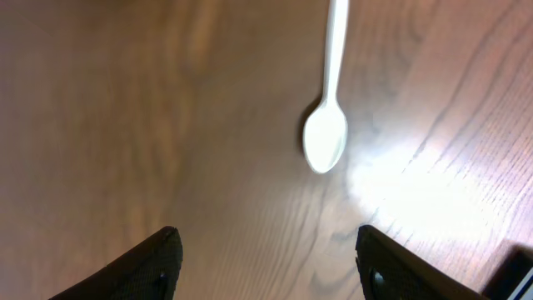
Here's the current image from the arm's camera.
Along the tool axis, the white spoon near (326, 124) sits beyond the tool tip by 169 millimetres.
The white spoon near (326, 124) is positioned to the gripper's right.
